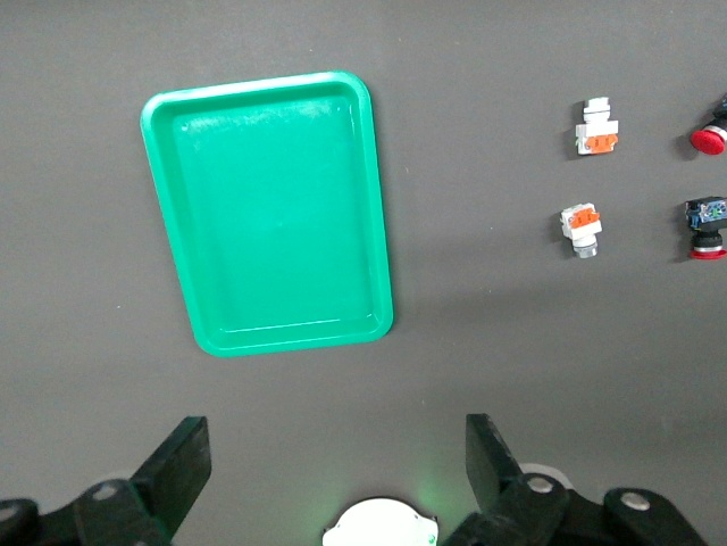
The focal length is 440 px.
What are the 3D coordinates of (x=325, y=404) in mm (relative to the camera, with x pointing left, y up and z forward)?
(61, -186, 647)

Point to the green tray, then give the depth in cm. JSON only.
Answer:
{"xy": [273, 216], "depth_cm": 56.0}

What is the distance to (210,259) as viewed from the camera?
1.892ft

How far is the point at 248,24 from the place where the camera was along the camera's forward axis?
19.42 inches

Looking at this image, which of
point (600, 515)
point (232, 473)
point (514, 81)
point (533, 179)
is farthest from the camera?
point (232, 473)

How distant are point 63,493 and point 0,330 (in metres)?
0.283

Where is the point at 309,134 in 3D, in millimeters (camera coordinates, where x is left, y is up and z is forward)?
(69, 172, 530)

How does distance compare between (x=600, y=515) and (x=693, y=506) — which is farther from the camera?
(x=693, y=506)

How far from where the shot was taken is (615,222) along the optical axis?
1.863 feet

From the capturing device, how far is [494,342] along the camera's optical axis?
0.619 m

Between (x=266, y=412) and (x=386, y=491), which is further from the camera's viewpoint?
(x=386, y=491)

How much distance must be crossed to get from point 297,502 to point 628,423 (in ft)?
1.739

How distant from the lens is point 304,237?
0.569m

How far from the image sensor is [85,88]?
512 millimetres

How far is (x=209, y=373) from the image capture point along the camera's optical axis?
24.78 inches

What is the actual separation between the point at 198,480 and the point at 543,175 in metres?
0.528

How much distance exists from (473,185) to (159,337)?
470mm

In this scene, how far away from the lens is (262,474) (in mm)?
685
